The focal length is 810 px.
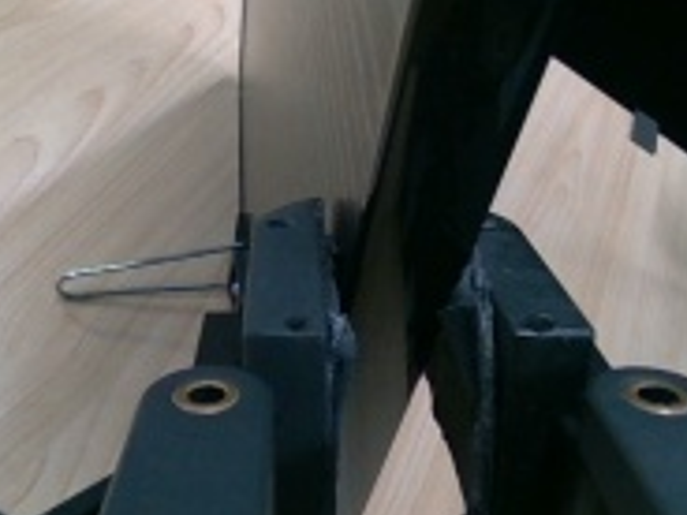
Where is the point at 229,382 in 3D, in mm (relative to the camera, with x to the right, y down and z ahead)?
(-11, 12, 76)

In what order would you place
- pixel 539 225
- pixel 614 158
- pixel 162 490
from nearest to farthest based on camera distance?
pixel 162 490 → pixel 539 225 → pixel 614 158

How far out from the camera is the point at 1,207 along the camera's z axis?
30.6 centimetres

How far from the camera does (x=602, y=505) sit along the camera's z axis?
7.3cm

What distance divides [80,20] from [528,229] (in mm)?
264

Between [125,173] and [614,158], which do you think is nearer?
[125,173]

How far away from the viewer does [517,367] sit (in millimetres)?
78

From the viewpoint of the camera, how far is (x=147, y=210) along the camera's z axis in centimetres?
33.9

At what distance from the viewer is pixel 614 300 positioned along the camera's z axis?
463 millimetres

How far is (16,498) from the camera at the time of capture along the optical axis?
244 millimetres

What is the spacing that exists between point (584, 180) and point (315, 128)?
41.2cm

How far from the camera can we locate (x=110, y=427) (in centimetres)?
27.3

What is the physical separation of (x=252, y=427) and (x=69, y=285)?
0.816 feet

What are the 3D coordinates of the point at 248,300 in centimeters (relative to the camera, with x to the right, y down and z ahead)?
(-1.0, 0.5, 8.8)

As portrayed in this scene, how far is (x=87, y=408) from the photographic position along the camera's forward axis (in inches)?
10.76

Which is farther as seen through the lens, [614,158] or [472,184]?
[614,158]

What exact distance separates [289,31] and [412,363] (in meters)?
0.13
